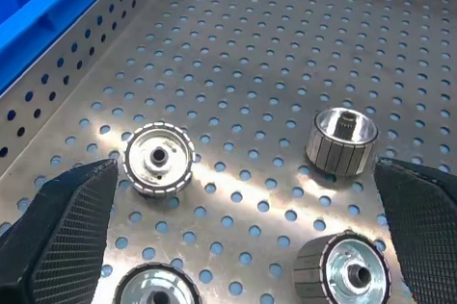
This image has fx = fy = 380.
Query: Pretend the robot grabs the perforated silver steel tray at (233, 36) and brings it to the metal roller at (343, 135). Does the gripper carry it left or right in the frame?
Result: Right.
Query: Does the metal roller at (343, 135) have a width smaller than 1.9 centimetres?
Result: No.
Query: In the camera image, is the metal roller at (343, 135) up or down from the perforated silver steel tray at (233, 36)?
Result: Down.
